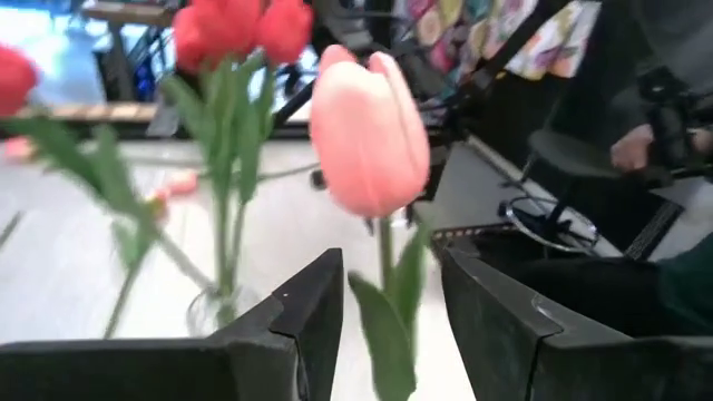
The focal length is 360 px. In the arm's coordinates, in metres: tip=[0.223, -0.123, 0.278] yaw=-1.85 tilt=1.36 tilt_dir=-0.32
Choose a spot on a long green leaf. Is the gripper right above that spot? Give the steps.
Long green leaf: pixel (387, 339)
Going straight down, the gripper lands at: (379, 312)
Offset right in the image ≈ 0.005 m
Offset up in the image ≈ -0.002 m
Image right, in the arm's axes = (cos(yaw), sin(yaw)) = (cos(-1.85), sin(-1.85)) = (-0.276, -0.961)
Image up, in the arm's axes = (-sin(yaw), cos(yaw)) = (0.961, -0.276)
Move = offset right * image right + offset up * image up = 0.005 * (-0.276, -0.961) + (-0.002) * (0.961, -0.276) = (-0.003, -0.004) m
Target = tip + move = (0.223, -0.123) + (-0.003, -0.004) = (0.220, -0.127) m
Distance to move = sqrt((-0.003)^2 + (-0.004)^2) = 0.005 m
Lined up (within 0.02 m)? 0.005 < 0.02, so yes
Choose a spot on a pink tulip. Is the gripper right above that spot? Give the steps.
Pink tulip: pixel (390, 174)
Going straight down, the gripper lands at: (379, 312)
Offset right in the image ≈ -0.006 m, after correcting for the viewing angle (in raw pixels, the point is right of the landing spot)
Offset up in the image ≈ 0.012 m
Image right, in the arm's axes = (cos(yaw), sin(yaw)) = (cos(-1.85), sin(-1.85)) = (-0.276, -0.961)
Image up, in the arm's axes = (-sin(yaw), cos(yaw)) = (0.961, -0.276)
Move = offset right * image right + offset up * image up = -0.006 * (-0.276, -0.961) + 0.012 * (0.961, -0.276) = (0.013, 0.002) m
Target = tip + move = (0.223, -0.123) + (0.013, 0.002) = (0.236, -0.121) m
Distance to move = sqrt(0.013^2 + 0.002^2) = 0.013 m
Lined up (within 0.02 m)? 0.013 < 0.02, so yes
